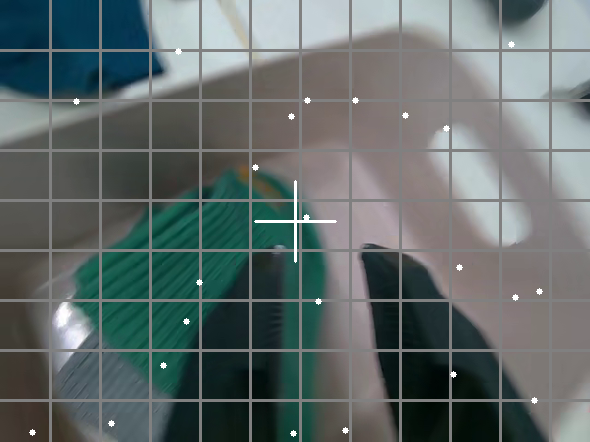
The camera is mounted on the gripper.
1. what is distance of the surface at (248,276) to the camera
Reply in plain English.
Its depth is about 7.8 cm.
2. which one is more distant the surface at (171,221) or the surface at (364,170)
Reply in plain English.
I'd go with the surface at (364,170).
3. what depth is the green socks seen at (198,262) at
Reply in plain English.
About 13.1 cm.
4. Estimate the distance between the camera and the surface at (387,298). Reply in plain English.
Roughly 7.7 cm.
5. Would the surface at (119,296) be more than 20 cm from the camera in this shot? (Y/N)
N
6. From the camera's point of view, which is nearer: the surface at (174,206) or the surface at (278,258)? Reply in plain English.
The nearer one is the surface at (278,258).
